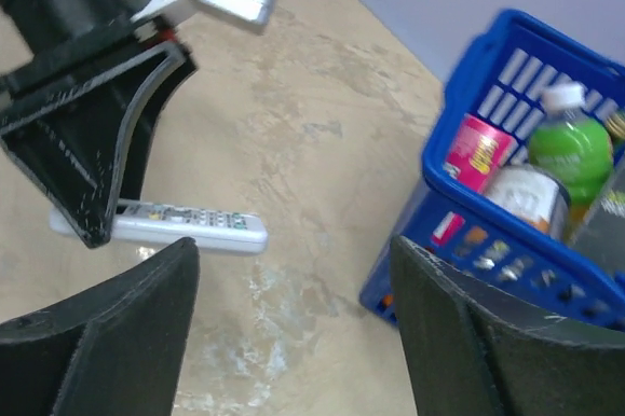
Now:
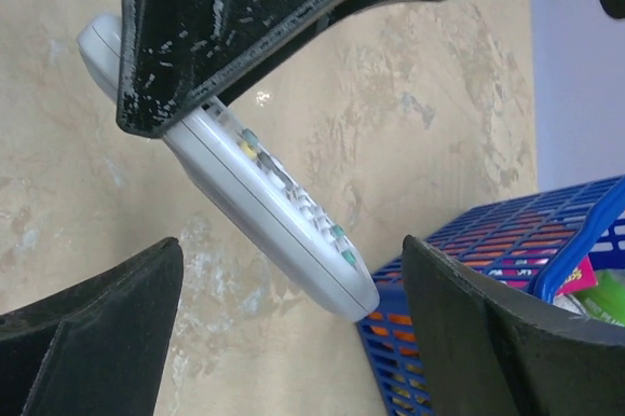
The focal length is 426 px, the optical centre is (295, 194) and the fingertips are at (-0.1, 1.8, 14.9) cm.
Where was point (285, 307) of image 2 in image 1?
[311, 346]
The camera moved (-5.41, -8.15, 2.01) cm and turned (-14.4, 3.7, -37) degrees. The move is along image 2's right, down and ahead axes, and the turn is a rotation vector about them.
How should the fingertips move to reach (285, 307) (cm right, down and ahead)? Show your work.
Match in image 1: (311, 346)
Lens distortion: small
Without the rotation = (311, 346) rotated by (14.4, -3.7, 37) degrees = (227, 212)
Disparity in y = 212 − 307 = -95 px
Pixels from centre = 212 − 194 = 18 px
Depth = (focal length × move down − pixels from centre × move ahead) ÷ disparity = (426 × (-8.15) − 18 × 2.01) ÷ (-95) = (-3471.9 − 36.18) ÷ (-95) = -3508.08 ÷ (-95) = 36.9 cm
Right of the camera = (x − centre x) × depth ÷ focal length = (285 − 295) × 36.9 ÷ 426 = -0.9 cm
Down from the camera = (y − centre y) × depth ÷ focal length = (307 − 194) × 36.9 ÷ 426 = 9.8 cm
Offset = (right, down, depth) − fingertips = (-0.9, 9.8, 36.9) − (-0.1, 1.8, 14.9) = (-0.8, 8.0, 22.0) cm
Is that point where the fingertips would close? no
